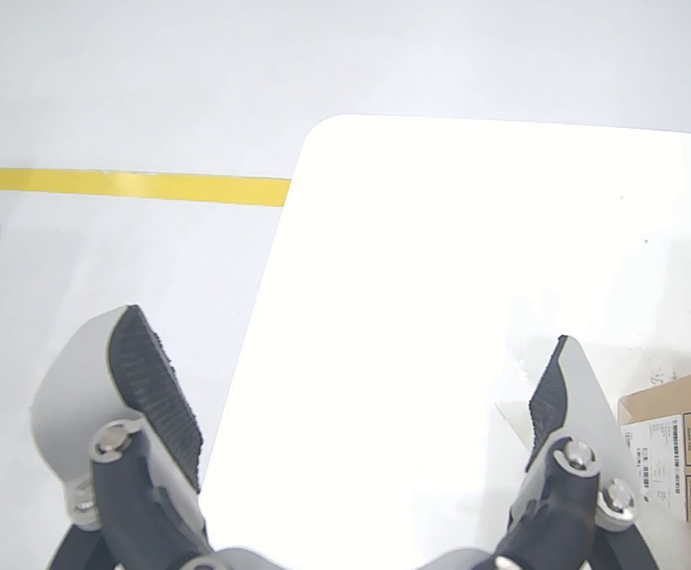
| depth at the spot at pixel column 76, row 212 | 139 centimeters. |
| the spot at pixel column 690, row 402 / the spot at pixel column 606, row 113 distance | 125 centimeters. |
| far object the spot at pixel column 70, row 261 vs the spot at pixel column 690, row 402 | The spot at pixel column 70, row 261. |
